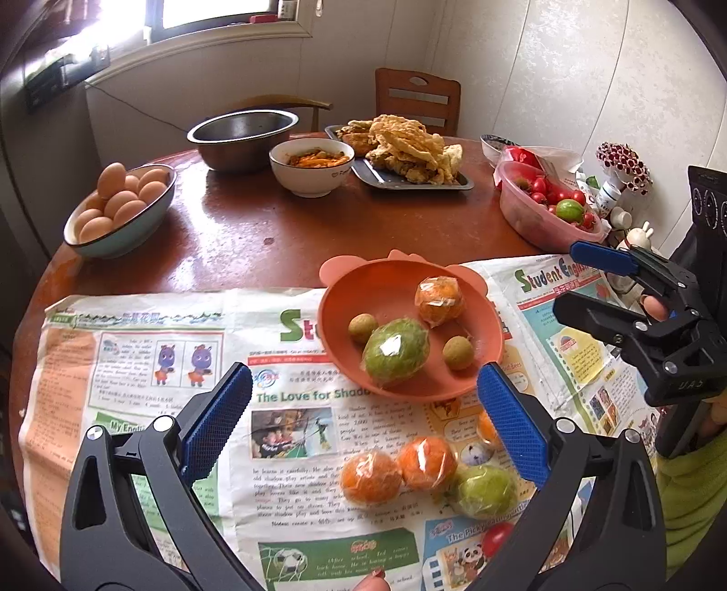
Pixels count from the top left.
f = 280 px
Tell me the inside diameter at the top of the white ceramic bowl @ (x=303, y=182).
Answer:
10.9 centimetres
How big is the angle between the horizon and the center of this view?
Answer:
50 deg
